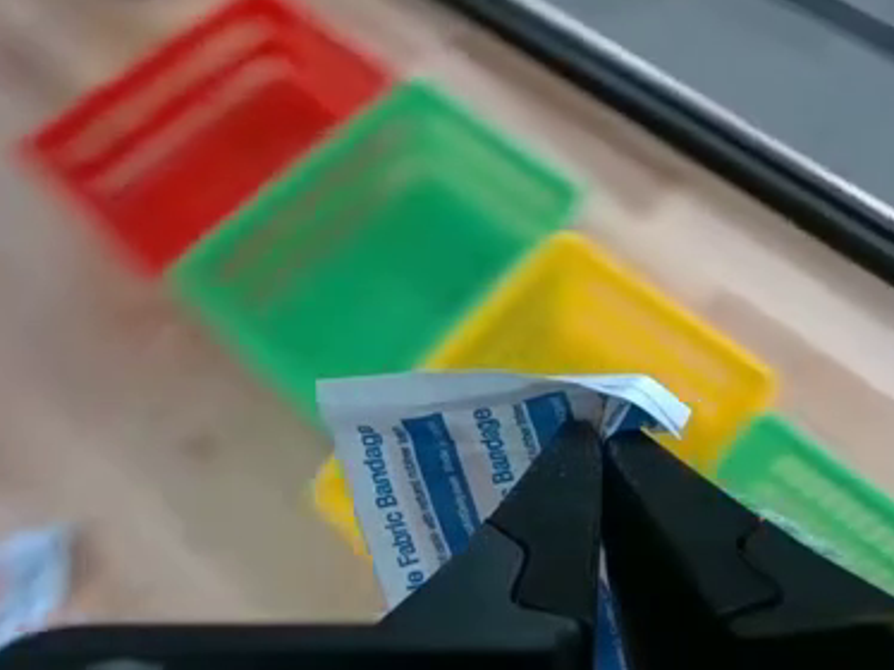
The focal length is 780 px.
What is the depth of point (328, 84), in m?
0.438
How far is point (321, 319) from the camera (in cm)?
38.5
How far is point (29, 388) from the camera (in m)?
0.375
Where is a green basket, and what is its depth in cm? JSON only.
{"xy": [350, 264], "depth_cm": 39.8}
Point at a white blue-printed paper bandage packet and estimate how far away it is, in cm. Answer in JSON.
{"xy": [441, 434], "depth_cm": 12.4}
